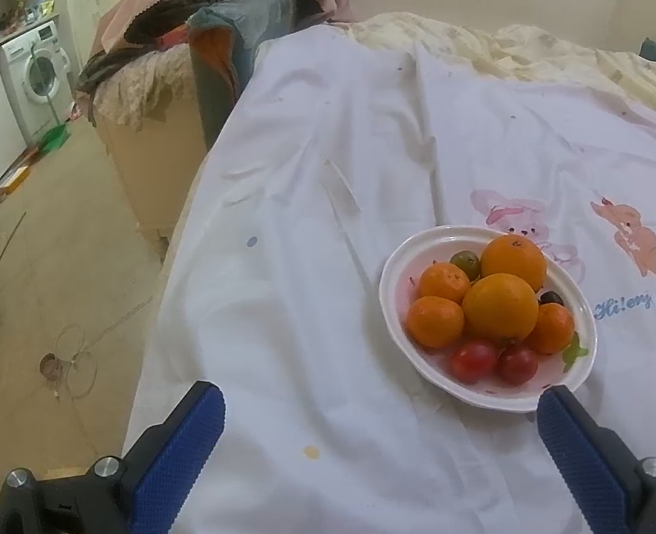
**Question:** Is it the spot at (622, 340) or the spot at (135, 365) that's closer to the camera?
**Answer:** spot at (622, 340)

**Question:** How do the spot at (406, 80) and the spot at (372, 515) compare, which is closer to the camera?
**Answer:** spot at (372, 515)

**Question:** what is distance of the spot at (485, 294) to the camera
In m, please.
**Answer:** 0.262

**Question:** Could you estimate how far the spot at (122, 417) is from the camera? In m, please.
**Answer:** 0.737

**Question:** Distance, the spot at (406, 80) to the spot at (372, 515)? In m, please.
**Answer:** 0.659

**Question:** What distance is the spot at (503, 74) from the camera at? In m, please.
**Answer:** 0.763

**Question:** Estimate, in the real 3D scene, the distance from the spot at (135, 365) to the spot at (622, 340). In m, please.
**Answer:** 0.955

